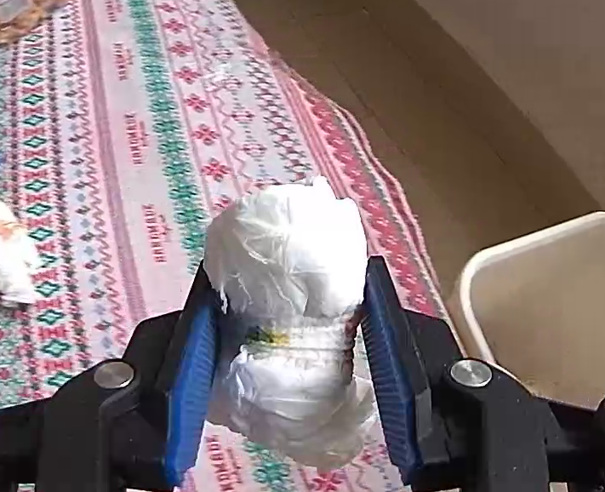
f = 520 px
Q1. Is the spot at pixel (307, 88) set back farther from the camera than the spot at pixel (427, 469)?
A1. yep

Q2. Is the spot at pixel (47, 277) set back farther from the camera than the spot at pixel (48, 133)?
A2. nope

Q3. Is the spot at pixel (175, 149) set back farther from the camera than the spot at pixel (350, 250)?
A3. yep

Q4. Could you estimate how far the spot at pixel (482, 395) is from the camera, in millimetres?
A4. about 74 mm

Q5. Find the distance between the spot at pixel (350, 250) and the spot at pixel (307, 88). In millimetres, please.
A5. about 330 mm

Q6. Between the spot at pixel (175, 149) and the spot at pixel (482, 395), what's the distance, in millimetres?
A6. about 291 mm

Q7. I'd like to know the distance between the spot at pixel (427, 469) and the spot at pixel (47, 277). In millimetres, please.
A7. about 259 mm

